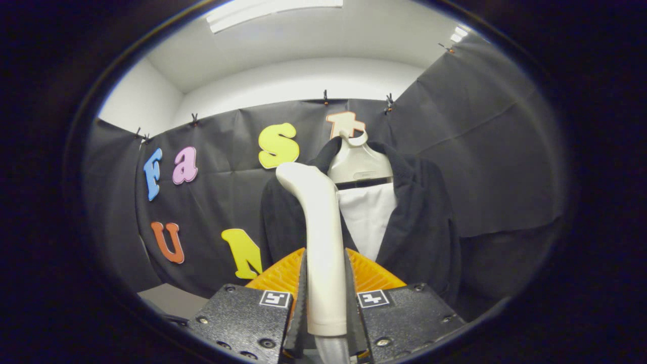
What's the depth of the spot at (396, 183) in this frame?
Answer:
0.281 meters
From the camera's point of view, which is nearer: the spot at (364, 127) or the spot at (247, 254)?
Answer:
The spot at (247, 254)
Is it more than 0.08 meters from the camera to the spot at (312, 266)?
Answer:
Yes
